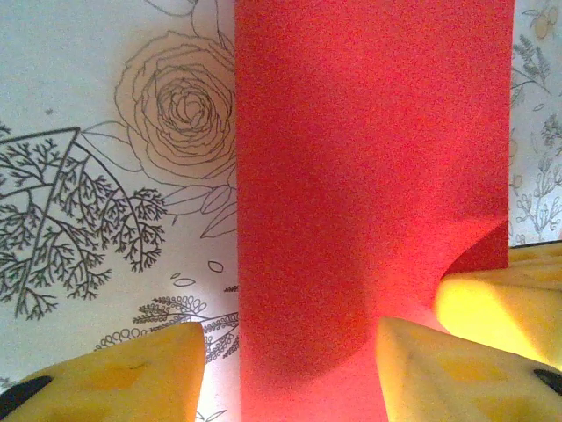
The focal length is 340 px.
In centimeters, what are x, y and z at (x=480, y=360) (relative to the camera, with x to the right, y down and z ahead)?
(4.0, 3.0, 6.9)

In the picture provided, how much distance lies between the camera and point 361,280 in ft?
0.360

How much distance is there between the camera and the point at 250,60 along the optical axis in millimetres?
93

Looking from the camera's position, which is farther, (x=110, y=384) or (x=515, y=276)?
(x=515, y=276)

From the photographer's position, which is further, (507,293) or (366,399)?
(366,399)

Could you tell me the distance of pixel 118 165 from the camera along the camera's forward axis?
0.287 feet

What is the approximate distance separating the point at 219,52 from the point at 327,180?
0.047 meters

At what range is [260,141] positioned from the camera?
0.318 feet

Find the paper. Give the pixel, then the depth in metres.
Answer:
(369, 175), 0.106 metres

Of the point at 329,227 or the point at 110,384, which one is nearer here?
the point at 110,384

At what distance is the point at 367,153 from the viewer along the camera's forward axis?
0.344 ft

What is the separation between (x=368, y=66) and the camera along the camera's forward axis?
0.101 m

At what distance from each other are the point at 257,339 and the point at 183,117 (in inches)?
2.73

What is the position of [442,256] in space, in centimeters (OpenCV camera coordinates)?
(5.4, 1.5, 11.6)

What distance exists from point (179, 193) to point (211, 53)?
4.0 cm

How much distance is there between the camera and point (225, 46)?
0.312 ft

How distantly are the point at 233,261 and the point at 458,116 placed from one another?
8.7 centimetres

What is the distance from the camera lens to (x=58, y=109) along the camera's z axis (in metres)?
0.079
